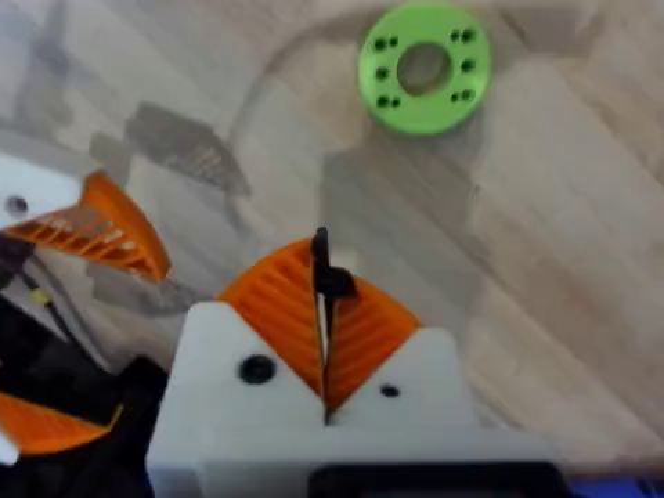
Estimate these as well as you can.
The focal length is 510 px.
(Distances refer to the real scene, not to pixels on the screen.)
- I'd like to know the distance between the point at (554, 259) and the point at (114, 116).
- Roughly 35.9 centimeters.
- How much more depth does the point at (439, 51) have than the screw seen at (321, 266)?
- Roughly 16.5 centimeters.
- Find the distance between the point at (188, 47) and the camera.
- Roughly 35.6 centimeters.
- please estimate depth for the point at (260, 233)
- Roughly 40.9 centimeters.
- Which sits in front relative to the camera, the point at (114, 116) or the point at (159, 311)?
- The point at (114, 116).
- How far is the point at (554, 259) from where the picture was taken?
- Roughly 40.7 centimeters.
